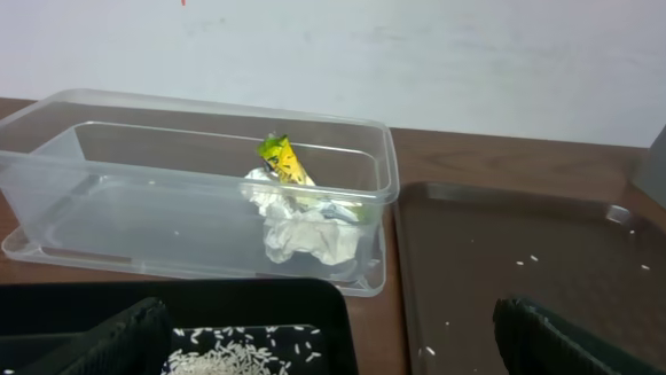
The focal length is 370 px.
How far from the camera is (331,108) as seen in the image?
1.994 feet

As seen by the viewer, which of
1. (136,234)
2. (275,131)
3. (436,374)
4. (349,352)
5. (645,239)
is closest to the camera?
(349,352)

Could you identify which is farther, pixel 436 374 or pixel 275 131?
pixel 275 131

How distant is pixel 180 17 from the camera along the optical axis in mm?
540

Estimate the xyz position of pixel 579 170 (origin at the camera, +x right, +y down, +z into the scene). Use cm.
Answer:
(36.4, -2.5, 54.9)

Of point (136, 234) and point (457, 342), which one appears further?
point (136, 234)

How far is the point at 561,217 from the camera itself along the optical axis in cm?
43.5

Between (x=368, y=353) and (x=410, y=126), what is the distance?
43.2cm

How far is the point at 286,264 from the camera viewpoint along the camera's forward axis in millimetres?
313

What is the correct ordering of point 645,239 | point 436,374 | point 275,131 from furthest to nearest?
point 645,239, point 275,131, point 436,374

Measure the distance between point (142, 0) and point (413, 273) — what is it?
1.726 ft

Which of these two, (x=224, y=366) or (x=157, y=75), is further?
(x=157, y=75)

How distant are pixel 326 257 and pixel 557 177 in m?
0.39

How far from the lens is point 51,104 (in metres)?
0.34

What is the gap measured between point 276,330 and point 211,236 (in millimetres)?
89

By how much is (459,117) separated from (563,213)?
236mm

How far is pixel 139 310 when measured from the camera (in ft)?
0.27

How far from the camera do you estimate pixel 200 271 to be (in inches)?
12.46

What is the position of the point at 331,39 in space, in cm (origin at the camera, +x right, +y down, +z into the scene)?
(-0.2, -22.1, 55.3)

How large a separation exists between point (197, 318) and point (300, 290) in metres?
0.08

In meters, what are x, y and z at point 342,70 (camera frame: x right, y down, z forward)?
(0.014, -0.181, 0.576)

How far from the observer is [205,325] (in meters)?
0.27

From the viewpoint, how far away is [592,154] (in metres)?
0.60
